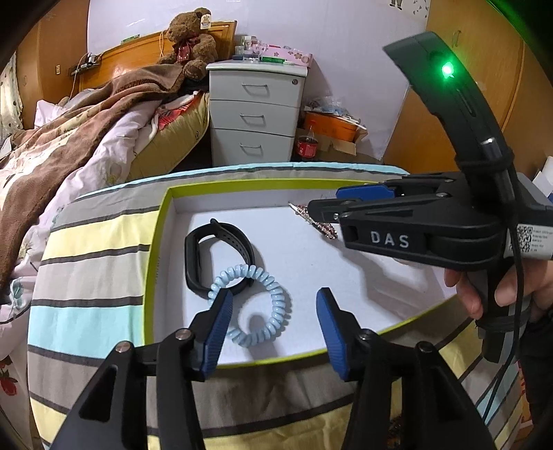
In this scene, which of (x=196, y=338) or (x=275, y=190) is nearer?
(x=196, y=338)

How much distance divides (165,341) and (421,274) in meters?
0.23

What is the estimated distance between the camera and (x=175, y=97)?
0.69 metres

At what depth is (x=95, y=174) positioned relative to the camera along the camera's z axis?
32.9 cm

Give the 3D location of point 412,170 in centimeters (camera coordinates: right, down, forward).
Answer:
(68.6, -33.5, 84.5)

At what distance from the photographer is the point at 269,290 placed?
0.15 m

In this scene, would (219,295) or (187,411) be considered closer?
(187,411)

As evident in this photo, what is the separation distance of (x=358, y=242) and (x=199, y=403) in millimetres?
138

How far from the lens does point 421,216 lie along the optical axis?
7.1 cm

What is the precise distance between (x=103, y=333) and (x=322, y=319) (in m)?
0.16

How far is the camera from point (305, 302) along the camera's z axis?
15.7 cm

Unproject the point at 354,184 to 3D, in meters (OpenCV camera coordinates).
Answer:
(0.089, -0.060, 0.218)

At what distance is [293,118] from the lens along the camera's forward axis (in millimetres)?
778

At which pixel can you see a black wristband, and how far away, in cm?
[218, 256], 17.3 cm

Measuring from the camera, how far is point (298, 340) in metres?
0.14

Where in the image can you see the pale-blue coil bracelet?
(254, 305)

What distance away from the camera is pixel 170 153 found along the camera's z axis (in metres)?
0.65

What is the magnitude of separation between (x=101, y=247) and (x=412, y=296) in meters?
0.31
